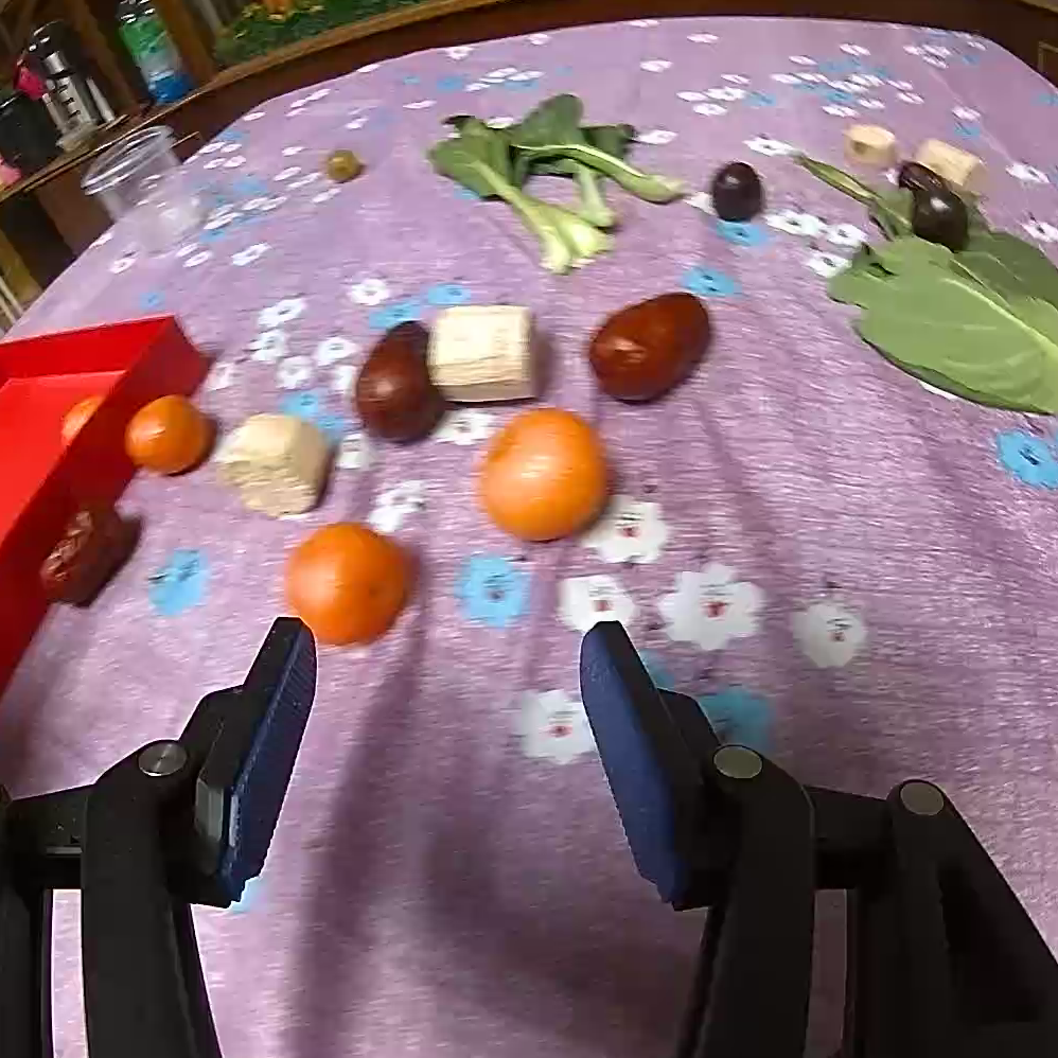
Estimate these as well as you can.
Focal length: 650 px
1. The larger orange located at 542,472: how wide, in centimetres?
Approximately 3.4 cm.
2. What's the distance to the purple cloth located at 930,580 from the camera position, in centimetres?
Around 13.2 cm.
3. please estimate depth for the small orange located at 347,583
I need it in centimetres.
Estimated at 15.9 cm.
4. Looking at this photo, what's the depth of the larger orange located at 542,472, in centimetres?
Close to 16.1 cm.
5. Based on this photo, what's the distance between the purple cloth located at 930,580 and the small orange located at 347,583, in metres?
My estimate is 0.152 m.
